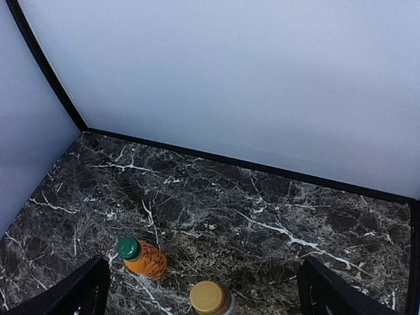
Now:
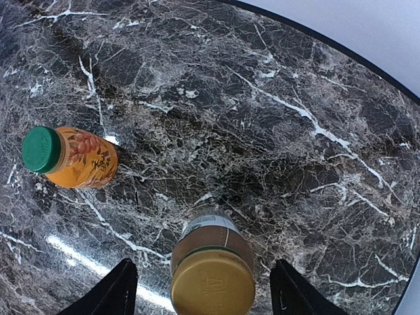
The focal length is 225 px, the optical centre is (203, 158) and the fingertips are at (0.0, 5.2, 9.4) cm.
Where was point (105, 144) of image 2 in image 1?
[160, 253]
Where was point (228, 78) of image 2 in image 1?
[234, 216]
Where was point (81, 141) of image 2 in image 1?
[149, 248]
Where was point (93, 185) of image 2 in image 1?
[151, 276]
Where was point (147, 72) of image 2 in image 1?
[186, 213]
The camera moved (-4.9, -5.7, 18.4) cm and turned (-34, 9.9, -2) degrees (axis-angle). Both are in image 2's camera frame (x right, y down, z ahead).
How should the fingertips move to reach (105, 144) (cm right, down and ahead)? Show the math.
Match in image 1: (160, 253)
Lens distortion: too large to triangulate
Depth ≈ 23.5 cm
Right of the camera ≈ -11.0 cm
Down from the camera ≈ -1.6 cm
Offset = (right, down, depth) − fingertips = (-11.0, -1.6, 23.5) − (0.0, 5.2, 9.4) = (-11.0, -6.8, 14.1) cm
Between the fingers? no
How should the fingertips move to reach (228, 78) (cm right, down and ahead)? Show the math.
Match in image 1: (234, 216)
Lens distortion: small
Without the rotation = (234, 216) rotated by (34, -9.9, 2) degrees = (194, 78)
Disparity in x = 194 − 228 = -34 px
Pixels from centre = 194 − 203 = -9 px
Depth = (focal length × move right − pixels from centre × move ahead) / disparity = (225 × (-4.9) − (-9) × 18.4) / (-34) = (-1102.5 − (-165.6)) / (-34) = -936.9 / (-34) = 27.6 cm
Right of the camera ≈ 3.2 cm
Down from the camera ≈ -10.2 cm
Offset = (right, down, depth) − fingertips = (3.2, -10.2, 27.6) − (0.0, 5.2, 9.4) = (3.2, -15.4, 18.2) cm
Between the fingers? no
